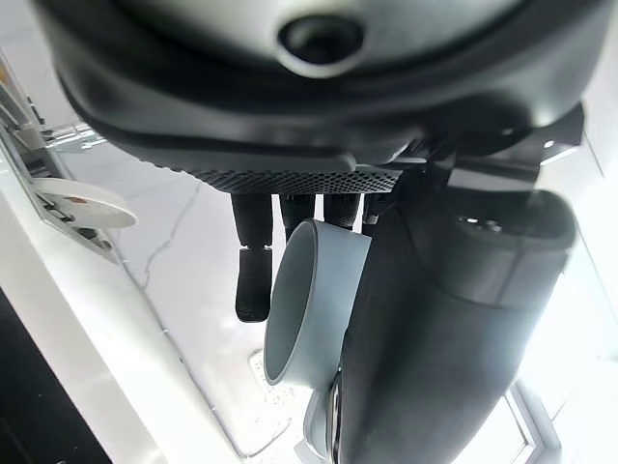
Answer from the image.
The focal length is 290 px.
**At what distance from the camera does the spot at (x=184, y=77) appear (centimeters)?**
Its depth is about 4.9 centimeters.

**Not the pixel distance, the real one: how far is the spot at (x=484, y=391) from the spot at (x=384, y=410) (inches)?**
Roughly 0.9 inches.

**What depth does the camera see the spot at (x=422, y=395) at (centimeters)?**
That's 6.9 centimeters.

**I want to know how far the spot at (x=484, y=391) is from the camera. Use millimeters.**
The depth is 66 millimeters.

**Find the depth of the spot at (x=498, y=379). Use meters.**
Looks like 0.065 meters.

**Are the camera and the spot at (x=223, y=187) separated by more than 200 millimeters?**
no

